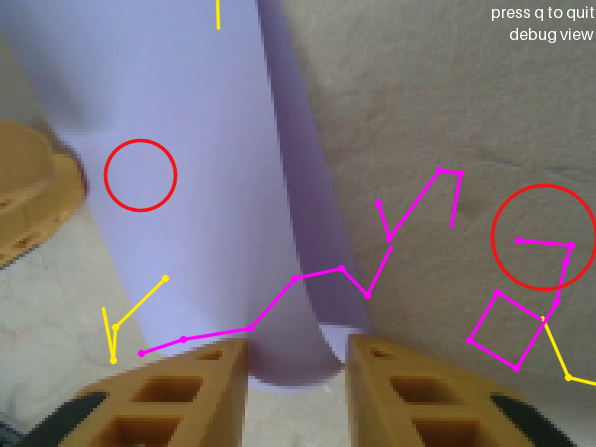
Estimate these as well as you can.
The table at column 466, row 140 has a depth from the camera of 7 centimetres.
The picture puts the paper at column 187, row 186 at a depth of 10 centimetres.
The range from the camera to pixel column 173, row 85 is 9 centimetres.
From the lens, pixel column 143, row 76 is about 10 centimetres away.
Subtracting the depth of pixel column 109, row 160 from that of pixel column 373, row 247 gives -3 centimetres.
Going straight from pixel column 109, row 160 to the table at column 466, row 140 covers 11 centimetres.
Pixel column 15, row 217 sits 12 centimetres from the camera.
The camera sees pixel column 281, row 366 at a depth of 11 centimetres.
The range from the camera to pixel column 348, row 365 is 9 centimetres.
